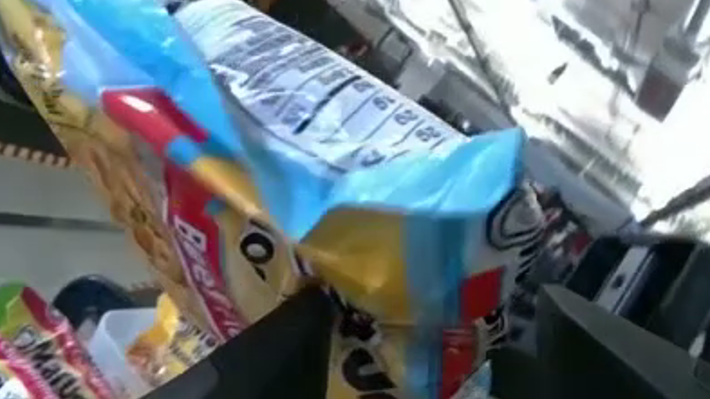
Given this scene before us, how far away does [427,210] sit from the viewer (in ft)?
0.280

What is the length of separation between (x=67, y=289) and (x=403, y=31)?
200.67 inches

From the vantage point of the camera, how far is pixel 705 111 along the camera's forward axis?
4.176m

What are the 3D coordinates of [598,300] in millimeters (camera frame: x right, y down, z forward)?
(85, 35, 199)

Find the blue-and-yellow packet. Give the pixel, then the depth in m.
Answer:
(259, 154), 0.102 m

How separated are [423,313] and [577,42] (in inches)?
199.83

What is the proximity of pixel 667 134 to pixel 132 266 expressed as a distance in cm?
422.6

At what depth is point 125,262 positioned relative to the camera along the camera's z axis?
99.07 inches

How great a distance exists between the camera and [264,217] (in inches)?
4.00

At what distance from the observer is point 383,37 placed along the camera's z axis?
17.762 ft

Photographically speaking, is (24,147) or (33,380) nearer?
(33,380)

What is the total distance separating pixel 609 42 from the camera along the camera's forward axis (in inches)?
177.88

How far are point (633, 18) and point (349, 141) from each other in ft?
15.644

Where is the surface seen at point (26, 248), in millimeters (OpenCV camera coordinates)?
(-1168, 175, 2140)

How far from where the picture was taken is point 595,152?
4.806 meters

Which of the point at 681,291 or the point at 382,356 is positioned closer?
the point at 382,356

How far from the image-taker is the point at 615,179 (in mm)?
4763

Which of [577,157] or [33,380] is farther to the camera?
[577,157]
